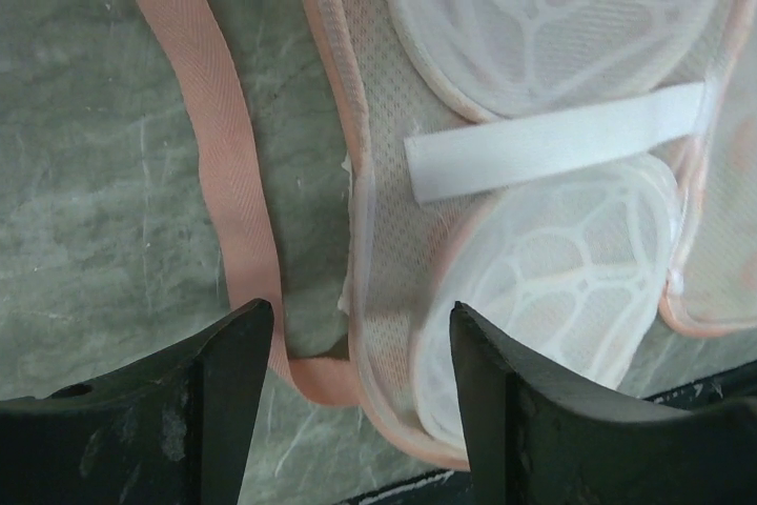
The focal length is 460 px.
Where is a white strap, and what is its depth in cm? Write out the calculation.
Pixel: (467, 160)
Endpoints: (554, 113), (565, 171)
Apparent span = √((565 − 554)² + (171 − 113)²) = 59 px
True span ≈ 2.2 cm
Depth = focal length × true span ÷ apparent span = 460 × 2.2 ÷ 59 = 17.2 cm
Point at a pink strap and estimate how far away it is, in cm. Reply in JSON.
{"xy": [183, 23], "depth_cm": 12.9}
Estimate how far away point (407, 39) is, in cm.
13.3
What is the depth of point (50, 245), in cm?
14.0
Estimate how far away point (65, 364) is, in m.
0.155
